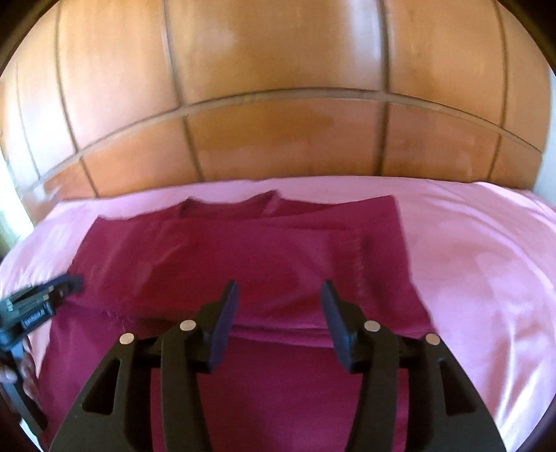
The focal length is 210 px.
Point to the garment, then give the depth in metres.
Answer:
(278, 250), 0.180 metres

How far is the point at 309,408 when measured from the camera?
10.4 centimetres

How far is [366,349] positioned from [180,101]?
0.455 m

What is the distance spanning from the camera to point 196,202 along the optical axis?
0.300 m

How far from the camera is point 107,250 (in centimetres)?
21.7

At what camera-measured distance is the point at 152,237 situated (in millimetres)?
218

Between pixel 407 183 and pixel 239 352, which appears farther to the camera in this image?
pixel 407 183

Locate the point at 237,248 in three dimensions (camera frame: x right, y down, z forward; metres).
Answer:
(-0.035, 0.015, 0.188)

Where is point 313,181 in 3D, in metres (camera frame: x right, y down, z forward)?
(0.064, -0.087, 0.368)

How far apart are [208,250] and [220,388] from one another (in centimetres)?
12.2

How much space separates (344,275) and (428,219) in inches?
7.70

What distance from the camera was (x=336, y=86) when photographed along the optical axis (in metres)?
0.300

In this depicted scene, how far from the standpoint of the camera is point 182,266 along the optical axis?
7.17 inches

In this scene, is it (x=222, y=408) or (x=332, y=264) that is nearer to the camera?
(x=222, y=408)

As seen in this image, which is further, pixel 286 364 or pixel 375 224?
pixel 375 224

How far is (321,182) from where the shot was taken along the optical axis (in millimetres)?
362

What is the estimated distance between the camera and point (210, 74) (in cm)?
29.7

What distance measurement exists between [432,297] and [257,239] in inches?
7.11
